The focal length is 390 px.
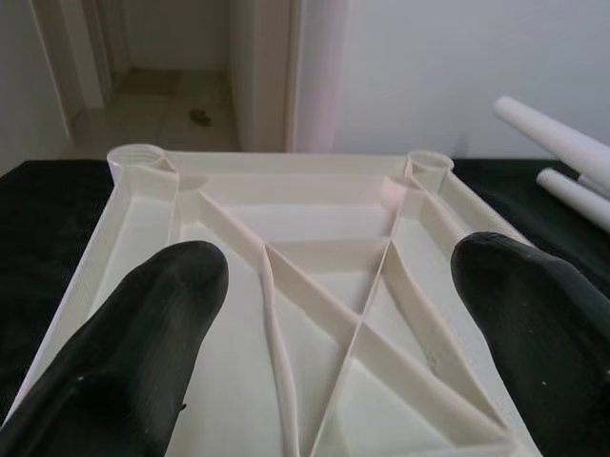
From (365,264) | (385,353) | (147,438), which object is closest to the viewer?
(147,438)

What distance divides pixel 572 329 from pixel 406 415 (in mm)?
167

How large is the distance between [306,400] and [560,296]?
0.543ft

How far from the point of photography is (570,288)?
2.71 inches

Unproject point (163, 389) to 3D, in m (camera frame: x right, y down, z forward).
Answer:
(-0.025, 0.028, 0.066)

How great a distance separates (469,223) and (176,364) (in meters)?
0.361

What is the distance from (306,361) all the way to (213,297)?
15.4cm

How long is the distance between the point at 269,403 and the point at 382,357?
0.072m

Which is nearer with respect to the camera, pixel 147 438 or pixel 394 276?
pixel 147 438

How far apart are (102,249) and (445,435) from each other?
246 mm

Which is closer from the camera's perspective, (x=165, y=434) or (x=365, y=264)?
(x=165, y=434)

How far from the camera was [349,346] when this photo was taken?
23.3 centimetres

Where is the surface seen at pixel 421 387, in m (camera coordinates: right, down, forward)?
(0.063, 0.091, 0.216)

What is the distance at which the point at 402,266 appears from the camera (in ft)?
0.939

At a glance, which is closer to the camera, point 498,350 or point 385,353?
point 498,350

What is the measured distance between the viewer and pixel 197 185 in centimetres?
36.1

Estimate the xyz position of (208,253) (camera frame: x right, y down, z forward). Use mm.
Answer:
(-24, 7, 92)

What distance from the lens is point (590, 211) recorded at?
1.431ft

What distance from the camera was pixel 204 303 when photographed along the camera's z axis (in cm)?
8.4

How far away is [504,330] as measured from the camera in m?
0.081

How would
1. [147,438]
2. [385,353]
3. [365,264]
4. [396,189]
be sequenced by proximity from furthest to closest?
[396,189] > [365,264] > [385,353] > [147,438]

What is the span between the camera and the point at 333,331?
0.246 m

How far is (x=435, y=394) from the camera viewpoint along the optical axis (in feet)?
0.698
